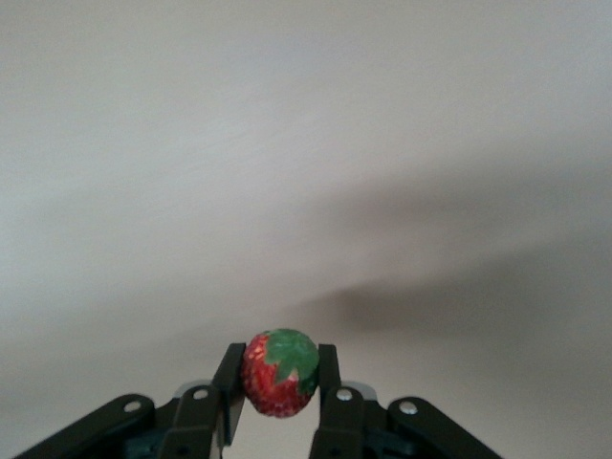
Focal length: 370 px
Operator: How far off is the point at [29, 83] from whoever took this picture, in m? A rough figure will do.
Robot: Close to 0.23 meters.
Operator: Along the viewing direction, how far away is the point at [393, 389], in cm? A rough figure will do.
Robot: Its depth is about 23 centimeters.
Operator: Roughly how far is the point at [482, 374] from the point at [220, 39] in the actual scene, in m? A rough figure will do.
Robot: About 0.25 meters, straight-line.
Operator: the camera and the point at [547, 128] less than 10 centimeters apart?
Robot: No
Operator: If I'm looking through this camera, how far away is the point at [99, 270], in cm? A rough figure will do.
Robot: Close to 25 centimeters.
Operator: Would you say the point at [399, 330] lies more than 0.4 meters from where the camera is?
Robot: No
